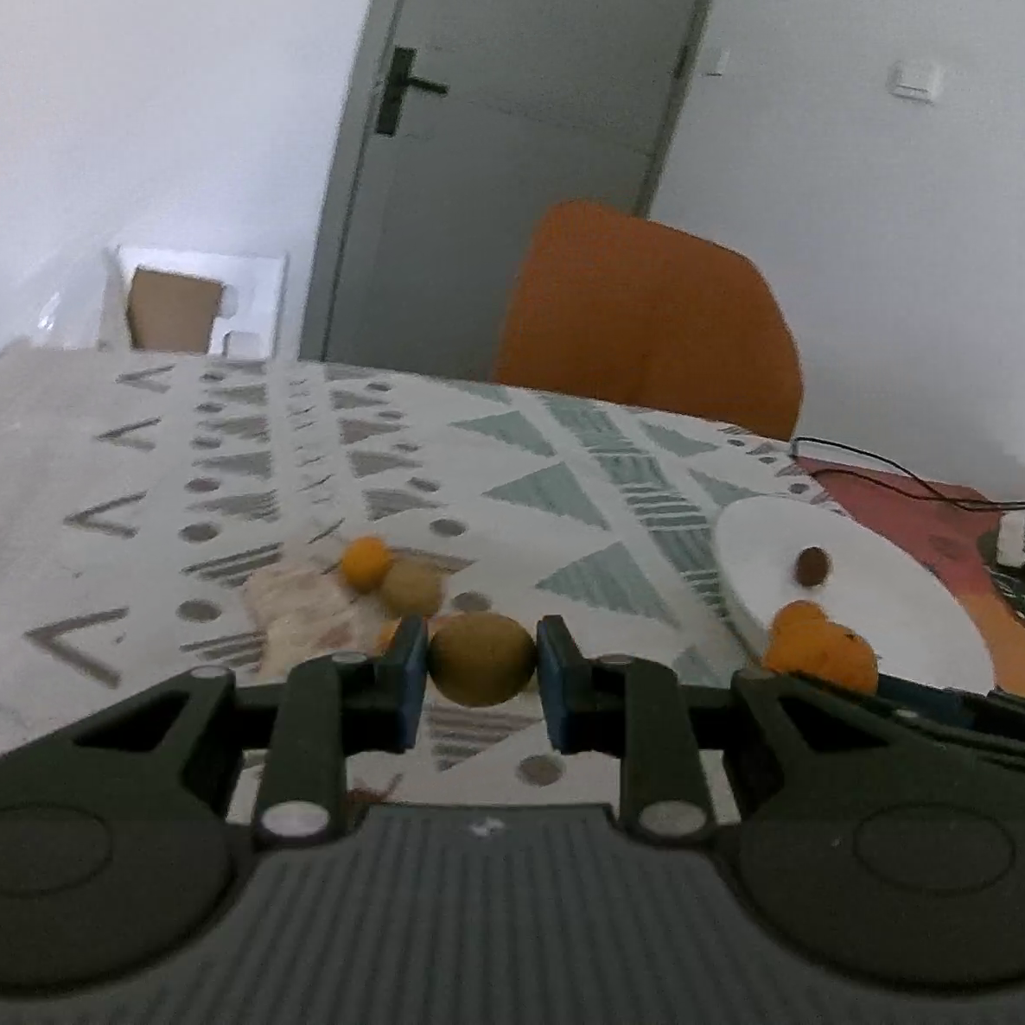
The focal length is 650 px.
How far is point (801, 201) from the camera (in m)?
1.147
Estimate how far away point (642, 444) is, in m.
0.510
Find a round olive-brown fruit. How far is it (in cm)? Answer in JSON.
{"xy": [480, 652], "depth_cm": 13.3}
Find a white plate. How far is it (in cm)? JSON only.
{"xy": [921, 636], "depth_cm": 33.8}
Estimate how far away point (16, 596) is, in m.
0.216
